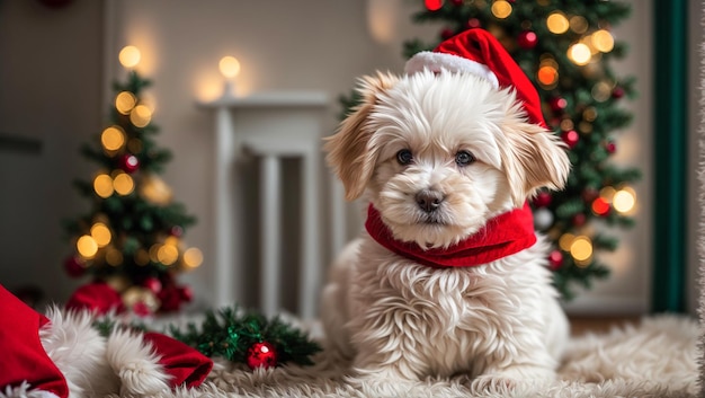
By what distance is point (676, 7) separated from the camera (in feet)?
8.12

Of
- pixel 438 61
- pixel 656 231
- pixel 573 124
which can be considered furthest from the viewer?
pixel 656 231

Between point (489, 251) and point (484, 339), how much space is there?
0.55 ft

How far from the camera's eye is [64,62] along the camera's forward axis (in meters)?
3.03

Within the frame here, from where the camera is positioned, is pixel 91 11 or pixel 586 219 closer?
pixel 586 219

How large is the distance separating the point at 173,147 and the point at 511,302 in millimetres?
1887

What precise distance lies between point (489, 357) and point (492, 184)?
13.5 inches

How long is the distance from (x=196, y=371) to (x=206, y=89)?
66.0 inches

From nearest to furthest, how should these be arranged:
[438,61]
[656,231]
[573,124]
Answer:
[438,61], [573,124], [656,231]

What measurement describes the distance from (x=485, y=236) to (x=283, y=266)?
65.0 inches

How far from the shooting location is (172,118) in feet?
9.43

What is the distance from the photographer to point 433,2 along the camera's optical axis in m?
2.16

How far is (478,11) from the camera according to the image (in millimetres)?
2158

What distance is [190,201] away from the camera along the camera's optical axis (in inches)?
115

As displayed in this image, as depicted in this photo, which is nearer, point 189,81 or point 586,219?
point 586,219

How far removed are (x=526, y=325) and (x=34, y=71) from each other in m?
2.50

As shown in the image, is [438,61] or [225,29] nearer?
[438,61]

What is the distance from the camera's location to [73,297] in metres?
2.01

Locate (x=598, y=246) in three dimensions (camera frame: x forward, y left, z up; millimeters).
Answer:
(2355, -809, -155)

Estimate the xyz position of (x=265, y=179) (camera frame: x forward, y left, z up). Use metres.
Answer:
(2.66, 0.32, 0.07)

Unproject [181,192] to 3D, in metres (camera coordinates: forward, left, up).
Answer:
(2.90, 0.69, 0.03)

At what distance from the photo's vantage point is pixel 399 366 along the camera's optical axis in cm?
137

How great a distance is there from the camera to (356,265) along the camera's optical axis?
4.98 feet
